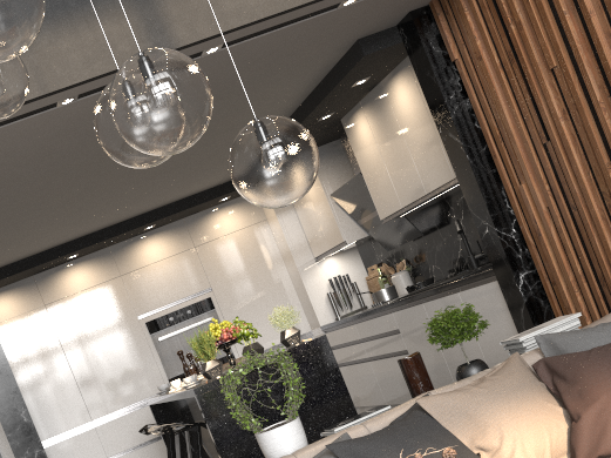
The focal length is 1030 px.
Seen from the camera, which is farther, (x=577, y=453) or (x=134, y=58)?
(x=577, y=453)

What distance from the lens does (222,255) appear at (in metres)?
9.54

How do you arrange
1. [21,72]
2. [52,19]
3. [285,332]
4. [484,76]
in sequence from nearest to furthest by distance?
[21,72]
[52,19]
[484,76]
[285,332]

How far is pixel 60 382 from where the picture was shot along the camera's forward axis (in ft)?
29.2

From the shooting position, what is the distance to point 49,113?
4.87 metres

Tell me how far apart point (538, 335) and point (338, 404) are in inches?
80.7

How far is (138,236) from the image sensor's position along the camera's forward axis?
9.35 meters

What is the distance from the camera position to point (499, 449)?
3976 mm

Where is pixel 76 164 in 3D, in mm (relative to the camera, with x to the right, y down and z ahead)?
(-1359, -380, 6120)

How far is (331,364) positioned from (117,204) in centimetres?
254

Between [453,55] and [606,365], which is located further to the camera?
[453,55]

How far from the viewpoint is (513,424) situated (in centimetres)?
402

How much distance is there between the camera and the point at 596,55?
493 centimetres

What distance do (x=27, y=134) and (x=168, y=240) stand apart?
4.41 m

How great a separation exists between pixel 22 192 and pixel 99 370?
10.5 feet

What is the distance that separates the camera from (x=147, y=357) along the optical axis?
9162 millimetres

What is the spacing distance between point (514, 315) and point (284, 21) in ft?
7.12

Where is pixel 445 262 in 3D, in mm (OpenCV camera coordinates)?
(1058, 270, 8067)

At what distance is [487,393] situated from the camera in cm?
412

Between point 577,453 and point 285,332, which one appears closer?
point 577,453

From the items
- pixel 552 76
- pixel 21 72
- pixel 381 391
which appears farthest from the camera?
pixel 381 391

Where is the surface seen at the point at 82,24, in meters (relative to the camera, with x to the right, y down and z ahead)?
(-1.00, -0.90, 4.67)

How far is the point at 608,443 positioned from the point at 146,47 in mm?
2591
